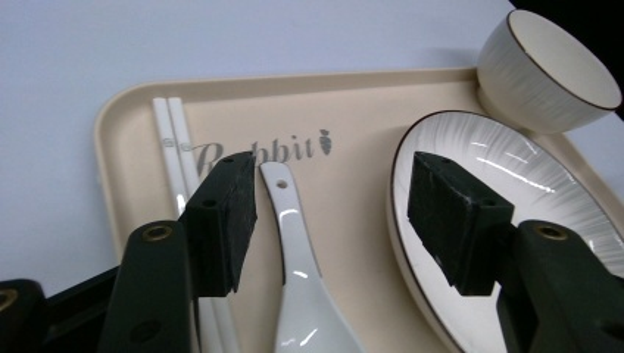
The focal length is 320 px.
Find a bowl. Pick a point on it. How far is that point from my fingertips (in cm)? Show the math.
Where the fingertips would meet: pixel (340, 182), depth ≈ 11.2 cm
Bowl: pixel (549, 90), depth ≈ 23.5 cm
Ahead = object depth - fingertip depth = 23.5 - 11.2 = 12.3 cm
Right of the fingertips ≈ 16.7 cm
Down from the fingertips ≈ -6.6 cm
Distance = sqrt(ahead^2 + right^2 + down^2) = sqrt(12.3^2 + 16.7^2 + (-6.6)^2) = 21.8 cm
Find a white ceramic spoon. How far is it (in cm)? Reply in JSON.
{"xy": [315, 330], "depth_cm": 14.6}
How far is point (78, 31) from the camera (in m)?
0.18
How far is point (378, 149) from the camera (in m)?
0.23
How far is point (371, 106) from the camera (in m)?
0.24
